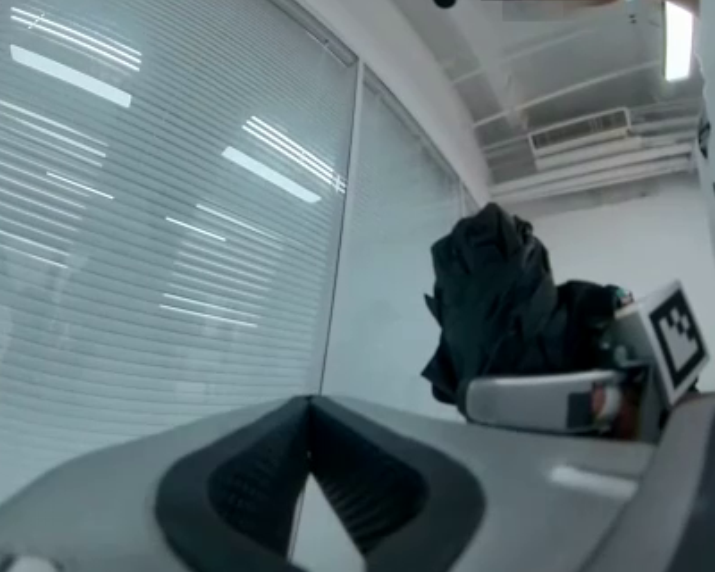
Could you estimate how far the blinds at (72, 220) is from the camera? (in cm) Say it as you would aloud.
Thirty-six centimetres
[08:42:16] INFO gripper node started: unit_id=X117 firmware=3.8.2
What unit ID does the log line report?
The unit ID is X117.
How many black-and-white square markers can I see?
There is one black-and-white square marker.
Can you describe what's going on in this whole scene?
The camera looks up from a gripper, whose dark, ridged fingers fill the bottom of the view, in a white room. Tall glass panels with blinds behind them reflect bright lights on the left, while a dark bundle of cloth and a device with a black-and-white square marker are on the right. A lit ceiling lamp and a vent are visible overhead.
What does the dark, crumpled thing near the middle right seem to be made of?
It seems to be made of soft fabric.
